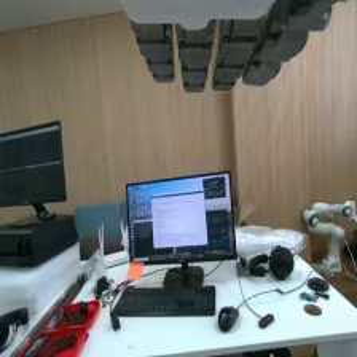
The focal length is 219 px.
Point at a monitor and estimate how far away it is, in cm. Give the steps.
Location: (179, 222)
Opposite edges: (129, 233), (233, 223)
Span in the image = sqrt((233 - 129)^2 + (233 - 223)^2) = 104 px
True span ≈ 53.4 cm
Depth = focal length * true span / span in the image = 219 * 53.4 / 104 = 112.4 cm
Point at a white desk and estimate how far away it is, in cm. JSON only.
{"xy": [184, 338], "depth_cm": 77.3}
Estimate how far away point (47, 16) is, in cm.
249.4
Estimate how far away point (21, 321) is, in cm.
92.4
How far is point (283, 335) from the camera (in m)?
0.730
